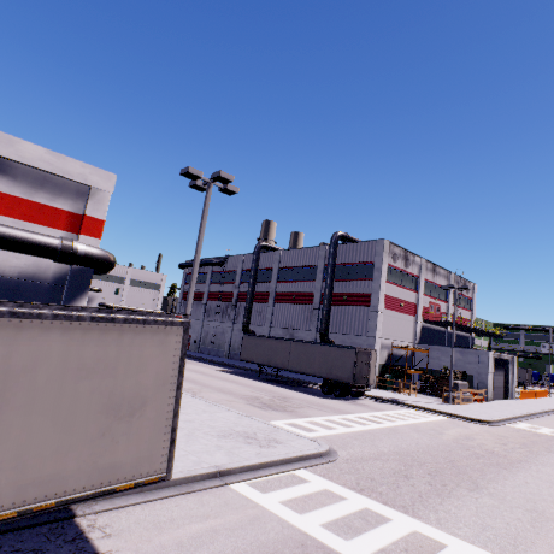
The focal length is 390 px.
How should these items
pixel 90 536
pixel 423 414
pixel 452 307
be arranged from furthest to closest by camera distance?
pixel 452 307 → pixel 423 414 → pixel 90 536

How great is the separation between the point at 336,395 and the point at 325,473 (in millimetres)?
18041

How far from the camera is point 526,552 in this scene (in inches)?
324

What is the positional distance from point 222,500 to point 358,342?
30625mm

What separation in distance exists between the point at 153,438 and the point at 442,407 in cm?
2721

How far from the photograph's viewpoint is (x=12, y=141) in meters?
17.9

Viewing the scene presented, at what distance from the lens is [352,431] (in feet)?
60.8

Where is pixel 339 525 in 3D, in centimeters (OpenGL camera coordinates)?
(147, -573, -884)

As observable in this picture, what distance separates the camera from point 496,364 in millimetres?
38798

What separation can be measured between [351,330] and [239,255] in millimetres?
24146

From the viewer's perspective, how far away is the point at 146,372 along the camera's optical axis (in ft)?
22.2

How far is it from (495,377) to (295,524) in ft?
124

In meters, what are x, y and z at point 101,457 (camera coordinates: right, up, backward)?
(-2.64, -2.77, -6.29)

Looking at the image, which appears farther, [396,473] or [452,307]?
[452,307]

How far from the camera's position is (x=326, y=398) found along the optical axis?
2891 cm

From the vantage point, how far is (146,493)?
963 centimetres

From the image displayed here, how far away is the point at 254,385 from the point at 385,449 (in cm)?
1679

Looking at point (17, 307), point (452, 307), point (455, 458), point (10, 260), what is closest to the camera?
point (17, 307)

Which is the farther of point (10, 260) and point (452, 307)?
point (452, 307)

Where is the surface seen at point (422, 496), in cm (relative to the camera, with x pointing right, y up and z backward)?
(429, -645, -1098)

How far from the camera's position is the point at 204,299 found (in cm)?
6234

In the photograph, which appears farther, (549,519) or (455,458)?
(455,458)

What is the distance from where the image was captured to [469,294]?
5293 cm
